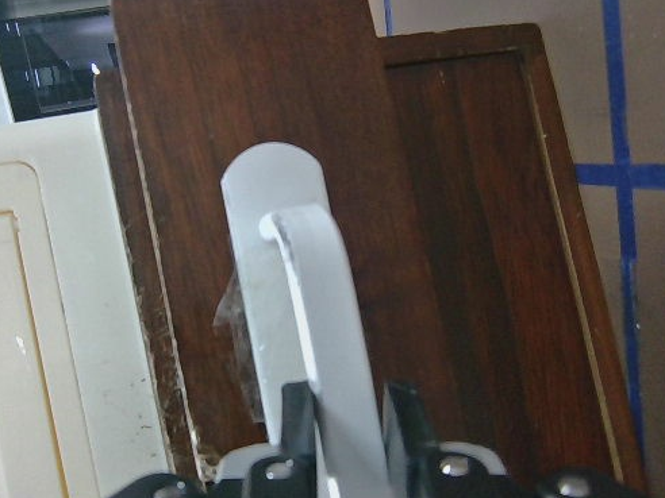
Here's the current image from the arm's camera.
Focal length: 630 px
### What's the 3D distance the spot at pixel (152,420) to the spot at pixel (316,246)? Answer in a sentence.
I get 14.3 cm.

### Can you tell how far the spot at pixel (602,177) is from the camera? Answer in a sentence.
The depth is 27.5 cm.

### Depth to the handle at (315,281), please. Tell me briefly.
Looks like 14.9 cm.

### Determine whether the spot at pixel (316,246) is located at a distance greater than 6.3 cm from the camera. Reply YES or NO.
YES

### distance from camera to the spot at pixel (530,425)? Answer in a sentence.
It's about 27.9 cm away.

